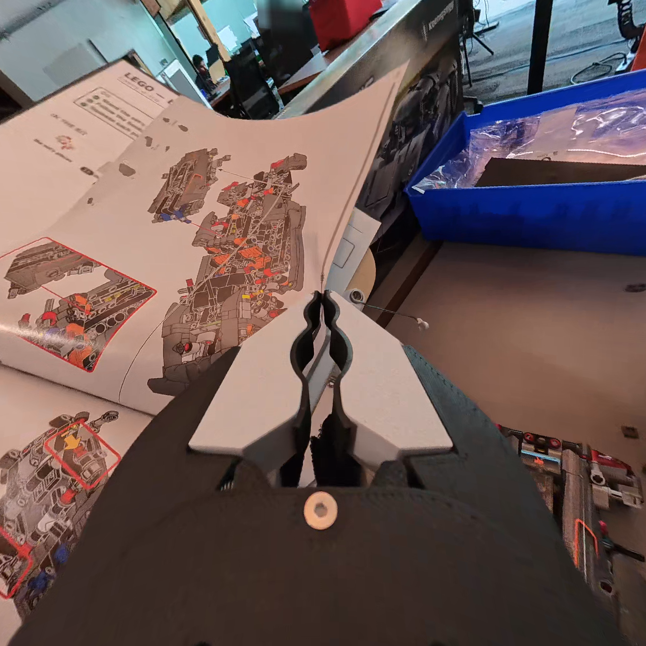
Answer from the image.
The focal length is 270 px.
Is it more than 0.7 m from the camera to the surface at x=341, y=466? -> no
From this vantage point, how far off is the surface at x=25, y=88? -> 4.977 m
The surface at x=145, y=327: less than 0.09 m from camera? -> no
